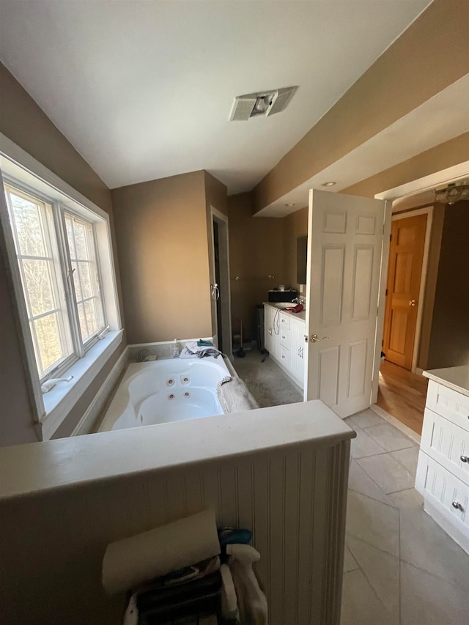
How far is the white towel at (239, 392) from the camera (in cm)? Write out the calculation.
Edge pixels: (218, 400), (251, 393)
Actual size ~ 25.0 cm
Apparent size = sqrt((251 - 218)**2 + (400 - 393)**2) = 34 px
Focal length ~ 250 px
Depth = focal length * actual size / apparent size = 250 * 25.0 / 34 = 183.8 cm
